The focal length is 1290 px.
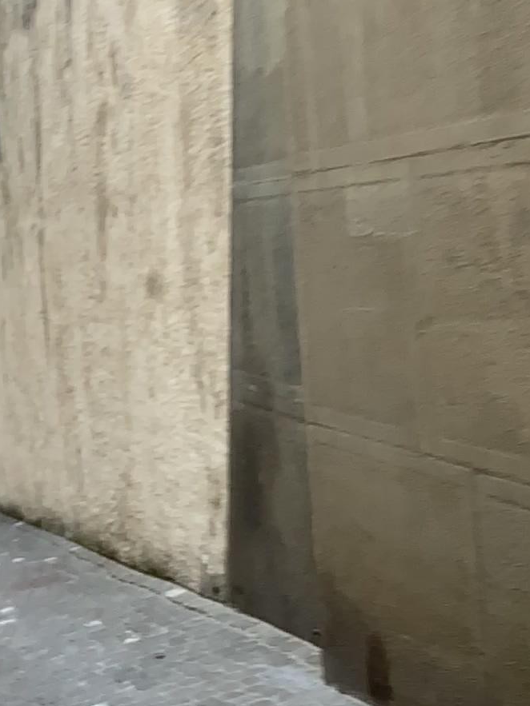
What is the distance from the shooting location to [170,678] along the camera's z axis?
5.00 metres

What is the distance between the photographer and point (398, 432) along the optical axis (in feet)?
13.2

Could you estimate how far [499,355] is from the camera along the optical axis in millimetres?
3432

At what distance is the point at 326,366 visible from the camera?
4.56 metres

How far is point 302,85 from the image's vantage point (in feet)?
14.7

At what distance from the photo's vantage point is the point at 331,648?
4.79m
